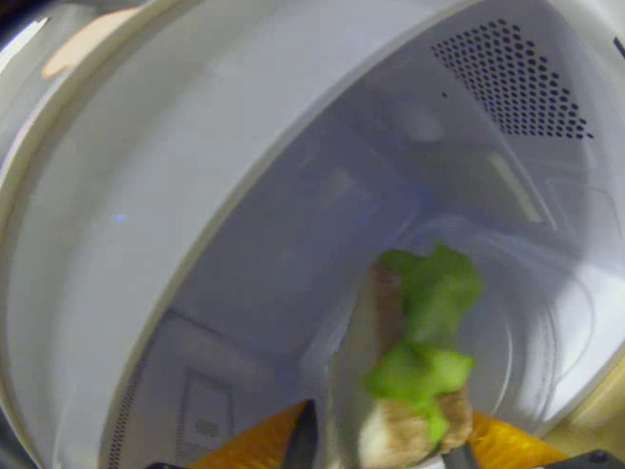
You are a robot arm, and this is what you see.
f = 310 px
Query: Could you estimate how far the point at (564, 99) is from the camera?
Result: 7.0 cm.
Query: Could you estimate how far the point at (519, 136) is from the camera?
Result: 11.2 cm.
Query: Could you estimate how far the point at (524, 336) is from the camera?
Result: 12.8 cm.
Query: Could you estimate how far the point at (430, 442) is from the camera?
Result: 6.7 cm.
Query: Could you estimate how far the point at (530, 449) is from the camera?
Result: 5.3 cm.
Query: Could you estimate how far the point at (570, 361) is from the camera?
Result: 9.8 cm.
